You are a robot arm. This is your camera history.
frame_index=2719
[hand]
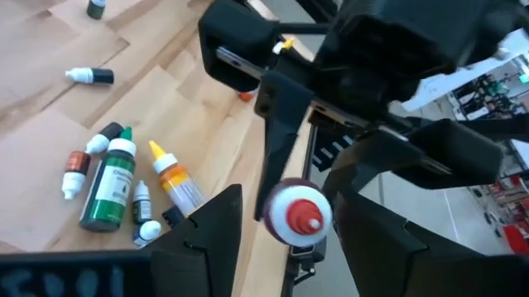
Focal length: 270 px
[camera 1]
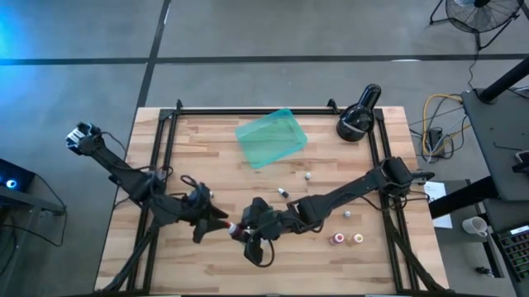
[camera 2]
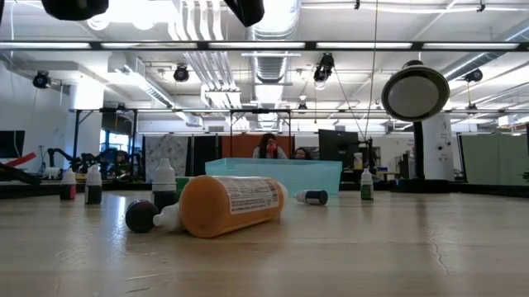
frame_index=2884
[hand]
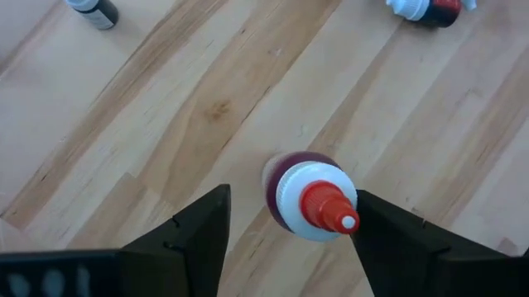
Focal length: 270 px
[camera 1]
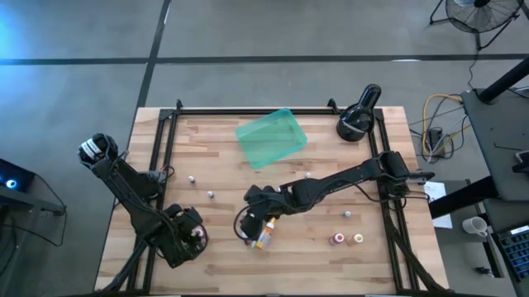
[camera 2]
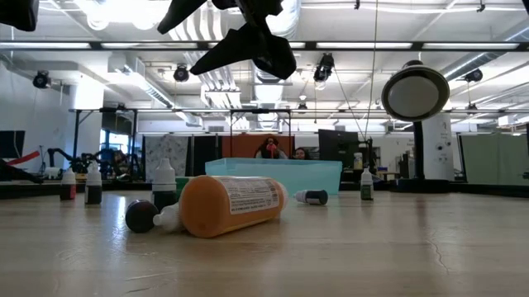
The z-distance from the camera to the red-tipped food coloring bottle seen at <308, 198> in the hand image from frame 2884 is 8.7 cm.
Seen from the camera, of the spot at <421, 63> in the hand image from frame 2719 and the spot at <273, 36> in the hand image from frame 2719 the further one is the spot at <273, 36> in the hand image from frame 2719.
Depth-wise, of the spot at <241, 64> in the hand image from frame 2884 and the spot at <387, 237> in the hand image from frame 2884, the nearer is the spot at <387, 237> in the hand image from frame 2884.
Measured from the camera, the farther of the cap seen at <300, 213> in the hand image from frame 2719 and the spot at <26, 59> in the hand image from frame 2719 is the spot at <26, 59> in the hand image from frame 2719.
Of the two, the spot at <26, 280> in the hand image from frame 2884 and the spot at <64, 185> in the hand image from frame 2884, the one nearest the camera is the spot at <26, 280> in the hand image from frame 2884.
